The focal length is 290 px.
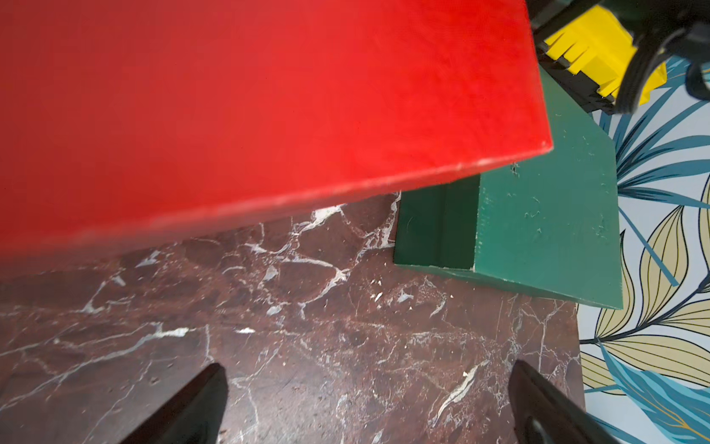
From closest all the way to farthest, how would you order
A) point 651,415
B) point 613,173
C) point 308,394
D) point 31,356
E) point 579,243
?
point 31,356 < point 308,394 < point 579,243 < point 613,173 < point 651,415

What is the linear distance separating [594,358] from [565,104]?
53.5cm

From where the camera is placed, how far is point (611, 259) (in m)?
0.40

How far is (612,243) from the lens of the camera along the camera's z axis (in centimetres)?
40.5

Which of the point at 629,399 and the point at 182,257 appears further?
the point at 629,399

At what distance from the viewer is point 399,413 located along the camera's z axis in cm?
33.7

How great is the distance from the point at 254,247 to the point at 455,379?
12.22 inches

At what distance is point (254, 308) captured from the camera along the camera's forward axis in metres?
0.27

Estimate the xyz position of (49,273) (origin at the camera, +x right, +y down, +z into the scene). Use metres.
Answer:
(-0.205, 0.032, 0.202)

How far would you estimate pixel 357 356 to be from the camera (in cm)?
31.5

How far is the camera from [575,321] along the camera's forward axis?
0.57m

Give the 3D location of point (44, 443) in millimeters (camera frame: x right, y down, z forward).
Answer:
(-199, 133, 197)

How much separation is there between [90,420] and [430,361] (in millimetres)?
322

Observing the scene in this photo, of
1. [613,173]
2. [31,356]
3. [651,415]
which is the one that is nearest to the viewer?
[31,356]

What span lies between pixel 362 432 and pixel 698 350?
23.72 inches

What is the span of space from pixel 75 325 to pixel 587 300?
1.651ft

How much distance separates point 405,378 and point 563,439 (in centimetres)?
30.3

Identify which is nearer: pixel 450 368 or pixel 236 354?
pixel 236 354

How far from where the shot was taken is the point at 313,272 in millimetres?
296

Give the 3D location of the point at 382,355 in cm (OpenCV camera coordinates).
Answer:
(3.3, 14.2, 33.1)

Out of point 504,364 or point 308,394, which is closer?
point 308,394

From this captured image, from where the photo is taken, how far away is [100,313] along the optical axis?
0.700 ft

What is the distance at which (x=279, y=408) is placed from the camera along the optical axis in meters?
0.27
